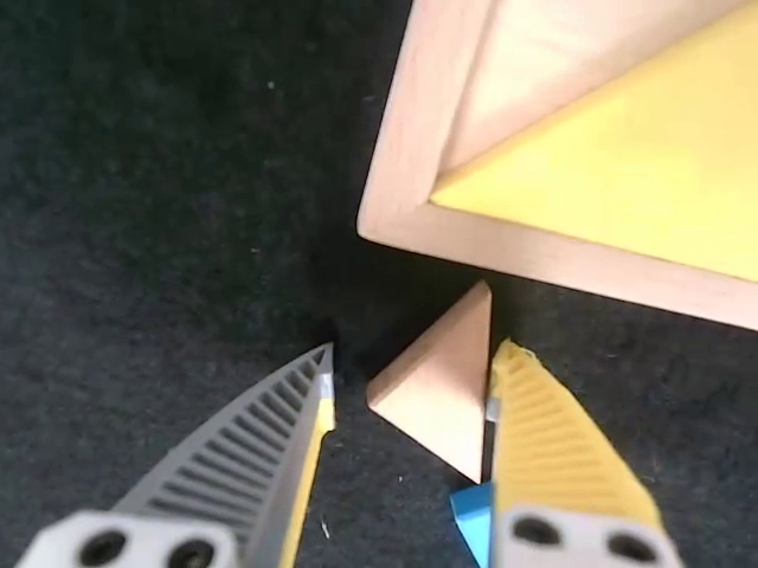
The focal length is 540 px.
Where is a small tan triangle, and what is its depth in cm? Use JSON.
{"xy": [428, 393], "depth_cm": 11.2}
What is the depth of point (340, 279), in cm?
10.5
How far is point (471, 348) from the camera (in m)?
0.108
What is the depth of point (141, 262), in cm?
10.4
